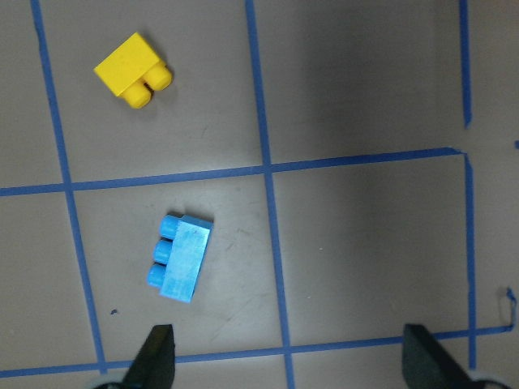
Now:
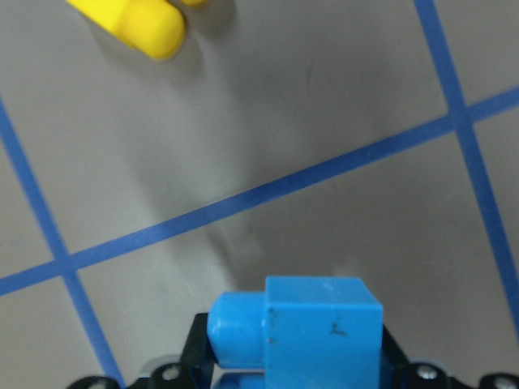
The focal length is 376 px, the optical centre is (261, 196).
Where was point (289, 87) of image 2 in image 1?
[194, 134]
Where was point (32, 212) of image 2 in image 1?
[60, 159]
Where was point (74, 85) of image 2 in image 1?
[95, 107]
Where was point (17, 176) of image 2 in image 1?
[57, 141]
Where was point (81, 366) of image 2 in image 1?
[66, 238]
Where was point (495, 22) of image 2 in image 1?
[291, 130]
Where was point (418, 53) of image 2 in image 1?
[255, 134]
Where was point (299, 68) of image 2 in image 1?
[200, 127]
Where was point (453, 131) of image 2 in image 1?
[263, 173]
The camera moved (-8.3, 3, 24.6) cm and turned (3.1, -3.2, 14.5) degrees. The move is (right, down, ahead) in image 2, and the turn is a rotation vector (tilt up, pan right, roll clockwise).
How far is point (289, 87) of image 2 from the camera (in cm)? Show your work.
Same point in image 1: (194, 134)
Lens distortion: small
With the camera's turn undone = (194, 134) rotated by (-3.1, 3.2, -14.5) degrees = (205, 171)
Parallax in x = 205 − 289 = -84 px
Pixels from centre = 205 − 261 = -56 px
Depth = (focal length × move right − pixels from centre × move ahead) ÷ parallax = (376 × (-8.3) − (-56) × 24.6) ÷ (-84) = (-3120.8 − (-1377.6)) ÷ (-84) = -1743.2 ÷ (-84) = 20.8 cm
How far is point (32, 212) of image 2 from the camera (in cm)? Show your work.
Same point in image 1: (60, 159)
Lens distortion: small
With the camera's turn undone = (60, 159) rotated by (-3.1, 3.2, -14.5) degrees = (86, 227)
Parallax in x = 86 − 32 = 54 px
Pixels from centre = 86 − 261 = -175 px
Depth = (focal length × move right − pixels from centre × move ahead) ÷ parallax = (376 × (-8.3) − (-175) × 24.6) ÷ 54 = (-3120.8 − (-4305)) ÷ 54 = 1184.2 ÷ 54 = 21.9 cm
